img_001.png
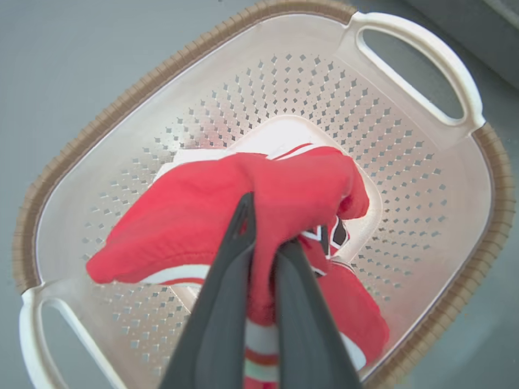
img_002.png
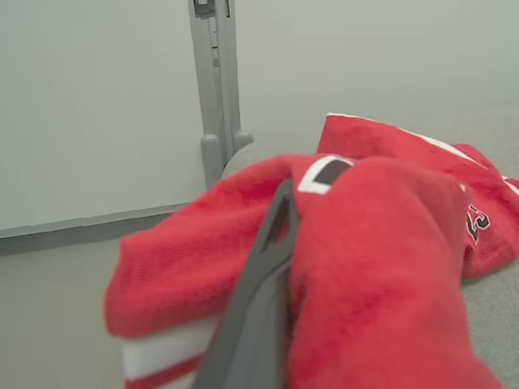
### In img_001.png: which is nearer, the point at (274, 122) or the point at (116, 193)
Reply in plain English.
Looking at the point at (274, 122) and the point at (116, 193), the camera sits closer to the point at (116, 193).

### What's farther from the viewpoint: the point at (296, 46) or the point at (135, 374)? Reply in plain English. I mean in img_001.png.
Between the point at (135, 374) and the point at (296, 46), the one that lies farther from the camera is the point at (296, 46).

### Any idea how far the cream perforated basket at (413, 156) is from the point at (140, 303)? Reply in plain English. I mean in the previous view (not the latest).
From the cream perforated basket at (413, 156) to the point at (140, 303) it is 0.267 m.

